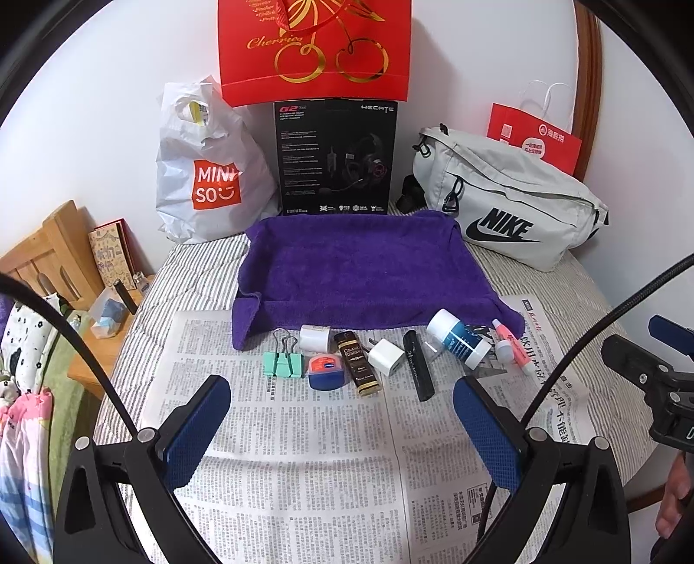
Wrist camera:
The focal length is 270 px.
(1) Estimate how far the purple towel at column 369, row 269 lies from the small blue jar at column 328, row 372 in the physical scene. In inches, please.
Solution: approx. 7.3 inches
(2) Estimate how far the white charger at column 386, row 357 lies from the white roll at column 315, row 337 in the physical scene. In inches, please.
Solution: approx. 3.1 inches
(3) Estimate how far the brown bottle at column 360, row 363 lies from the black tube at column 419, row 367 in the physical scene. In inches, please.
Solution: approx. 2.4 inches
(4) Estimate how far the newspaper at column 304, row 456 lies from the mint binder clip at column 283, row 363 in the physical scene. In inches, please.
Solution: approx. 3.9 inches
